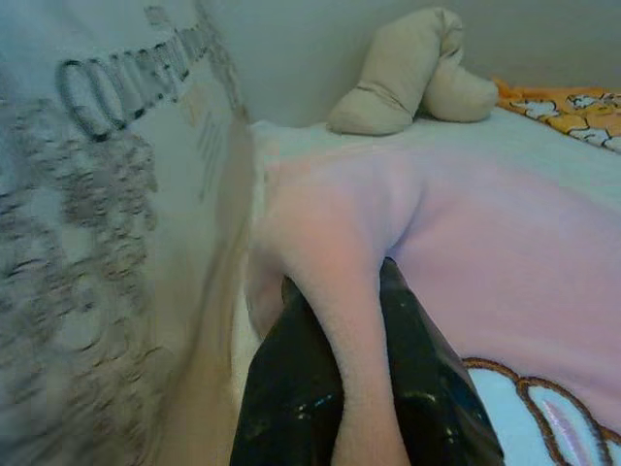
The surface at (197, 172) and the surface at (403, 89): which is further from the camera? Reply in plain English.
Answer: Given the surface at (197, 172) and the surface at (403, 89), the farther one from the lens is the surface at (403, 89).
Depth estimate for the surface at (182, 322), please. Use centimeters. Reply in plain English.
Answer: The depth of the surface at (182, 322) is 34.9cm.
Which object has the greater depth, the surface at (26, 203) or the surface at (393, 370)? Reply in plain English.
Answer: Of the surface at (26, 203) and the surface at (393, 370), the more distant from the viewpoint is the surface at (26, 203).
